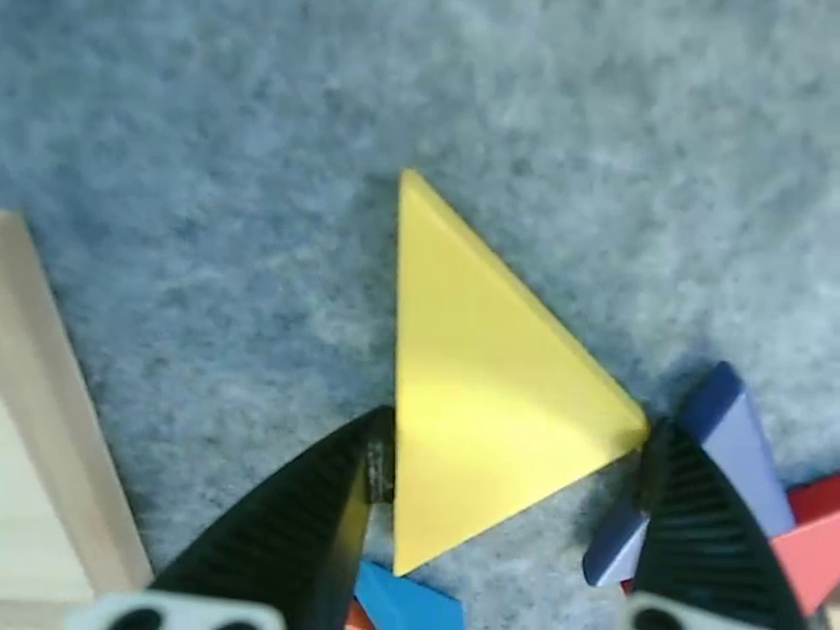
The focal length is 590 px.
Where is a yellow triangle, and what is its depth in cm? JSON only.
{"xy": [508, 412], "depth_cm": 10.6}
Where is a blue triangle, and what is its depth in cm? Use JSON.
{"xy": [718, 414], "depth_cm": 10.9}
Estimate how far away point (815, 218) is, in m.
0.097
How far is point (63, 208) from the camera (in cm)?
9.6
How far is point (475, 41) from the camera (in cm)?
8.2
